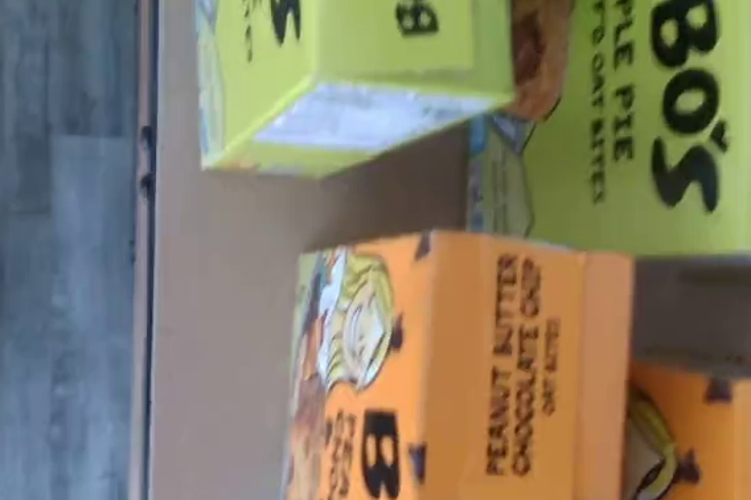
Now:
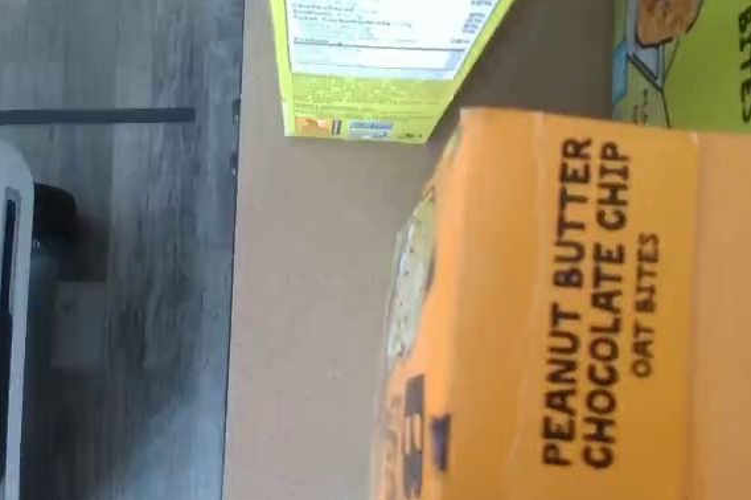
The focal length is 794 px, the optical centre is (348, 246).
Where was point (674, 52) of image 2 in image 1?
[532, 130]
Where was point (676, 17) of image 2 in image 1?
[534, 105]
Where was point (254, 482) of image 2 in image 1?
[176, 474]
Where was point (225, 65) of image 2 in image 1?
[23, 22]
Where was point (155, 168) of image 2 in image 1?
out of view
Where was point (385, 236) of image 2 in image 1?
[289, 257]
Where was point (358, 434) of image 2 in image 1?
[267, 428]
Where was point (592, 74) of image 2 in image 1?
[455, 126]
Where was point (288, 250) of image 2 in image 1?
[205, 270]
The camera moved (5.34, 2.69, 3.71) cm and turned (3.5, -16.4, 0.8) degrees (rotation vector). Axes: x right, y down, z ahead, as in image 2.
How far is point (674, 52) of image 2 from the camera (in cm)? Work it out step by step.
In image 1: (532, 130)
Lens distortion: small
With the camera's turn undone = (532, 130) rotated by (-3.5, 16.4, -0.8) degrees = (792, 164)
Parallax in x = 792 - 674 = 118 px
Pixels from centre = 792 - 348 = 444 px
Depth = (focal length × move right - pixels from centre × move ahead) / parallax = (794 × 5.34 - 444 × 3.71) / 118 = (4239.96 - 1647.24) / 118 = 2592.72 / 118 = 22.0 cm
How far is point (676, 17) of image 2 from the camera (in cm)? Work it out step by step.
In image 1: (534, 105)
Lens distortion: small
With the camera's turn undone = (534, 105) rotated by (-3.5, 16.4, -0.8) degrees = (793, 137)
Parallax in y = 137 - 17 = 120 px
Pixels from centre = 137 - 246 = -109 px
Depth = (focal length × move down - pixels from centre × move ahead) / parallax = (794 × 2.69 - (-109) × 3.71) / 120 = (2135.86 - (-404.39)) / 120 = 2540.25 / 120 = 21.2 cm
